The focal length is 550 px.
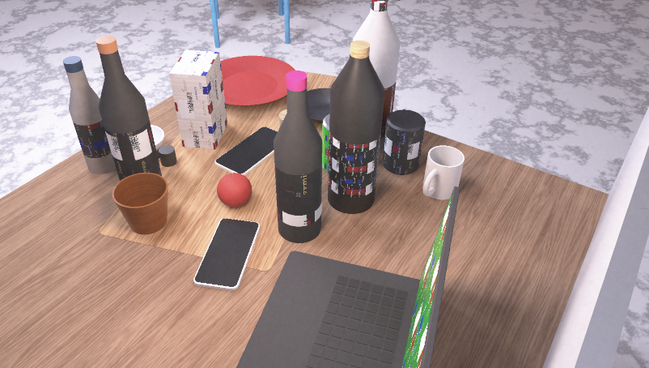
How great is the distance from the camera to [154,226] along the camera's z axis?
3.123 ft

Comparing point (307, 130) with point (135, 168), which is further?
point (135, 168)

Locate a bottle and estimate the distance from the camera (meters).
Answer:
(298,166), 0.843 meters

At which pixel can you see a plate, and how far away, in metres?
(254, 79), 1.368 metres

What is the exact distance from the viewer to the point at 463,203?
1037 millimetres

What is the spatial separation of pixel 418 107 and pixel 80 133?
1788 millimetres

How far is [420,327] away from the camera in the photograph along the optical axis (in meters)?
0.66

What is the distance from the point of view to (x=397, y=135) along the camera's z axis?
103.8 centimetres

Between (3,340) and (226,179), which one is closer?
(3,340)

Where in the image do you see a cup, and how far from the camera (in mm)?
[142,194], 988 mm

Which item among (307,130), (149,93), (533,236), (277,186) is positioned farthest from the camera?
(149,93)

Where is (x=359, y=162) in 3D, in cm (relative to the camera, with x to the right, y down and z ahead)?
(5.9, -3.6, 93.4)

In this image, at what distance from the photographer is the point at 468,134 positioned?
7.864ft

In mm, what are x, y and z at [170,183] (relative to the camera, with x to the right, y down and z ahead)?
(-297, -1, 1066)

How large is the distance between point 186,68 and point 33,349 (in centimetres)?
55.3

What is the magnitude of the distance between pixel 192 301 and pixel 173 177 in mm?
310

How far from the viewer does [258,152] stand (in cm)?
113.2

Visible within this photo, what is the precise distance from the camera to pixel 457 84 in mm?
2721

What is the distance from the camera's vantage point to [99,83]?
2.69 m

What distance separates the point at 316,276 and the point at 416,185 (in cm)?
30.7
